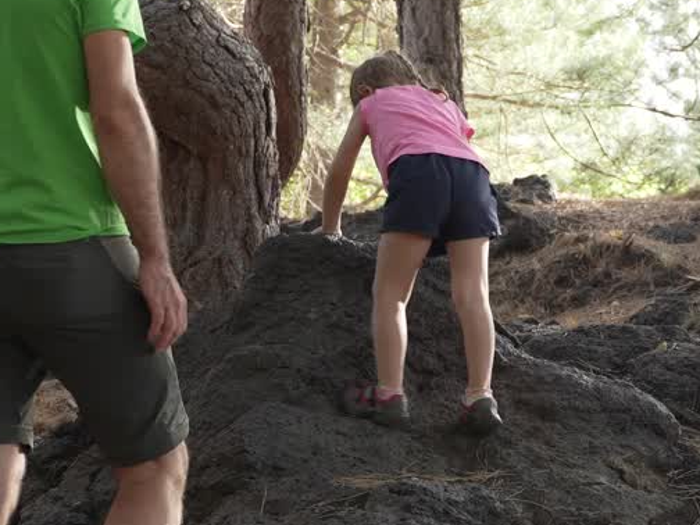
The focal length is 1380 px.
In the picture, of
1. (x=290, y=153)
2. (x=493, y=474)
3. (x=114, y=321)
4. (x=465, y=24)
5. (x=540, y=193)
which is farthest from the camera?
(x=465, y=24)

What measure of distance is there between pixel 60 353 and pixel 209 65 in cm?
305

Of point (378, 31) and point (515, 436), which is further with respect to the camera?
point (378, 31)

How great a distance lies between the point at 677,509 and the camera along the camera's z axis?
4.61 metres

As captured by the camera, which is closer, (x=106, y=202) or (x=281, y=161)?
(x=106, y=202)

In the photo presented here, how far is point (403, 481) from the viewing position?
4247 mm

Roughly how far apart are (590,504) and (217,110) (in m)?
2.51

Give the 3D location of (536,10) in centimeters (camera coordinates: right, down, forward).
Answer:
(280, -378, 2090)

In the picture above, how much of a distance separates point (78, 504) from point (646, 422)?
81.9 inches

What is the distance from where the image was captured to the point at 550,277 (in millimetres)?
11060

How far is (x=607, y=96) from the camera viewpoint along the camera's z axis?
18.5 meters

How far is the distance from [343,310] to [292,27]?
10.9 feet

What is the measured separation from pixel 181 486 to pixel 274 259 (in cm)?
206

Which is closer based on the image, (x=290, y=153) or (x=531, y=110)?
(x=290, y=153)

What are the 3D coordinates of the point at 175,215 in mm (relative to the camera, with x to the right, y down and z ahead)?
(-789, -210, 6257)

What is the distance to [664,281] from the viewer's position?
10.7 metres

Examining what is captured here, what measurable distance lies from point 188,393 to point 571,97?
41.6ft

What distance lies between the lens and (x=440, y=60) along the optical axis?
1049cm

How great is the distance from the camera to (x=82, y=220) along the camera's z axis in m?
3.03

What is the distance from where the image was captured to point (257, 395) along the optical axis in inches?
187

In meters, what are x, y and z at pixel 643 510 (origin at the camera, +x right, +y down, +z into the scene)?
(0.96, 0.81, 4.51)

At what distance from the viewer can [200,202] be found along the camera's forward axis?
20.4 feet

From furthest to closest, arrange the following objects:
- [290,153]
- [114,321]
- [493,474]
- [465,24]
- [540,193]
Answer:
[465,24]
[540,193]
[290,153]
[493,474]
[114,321]
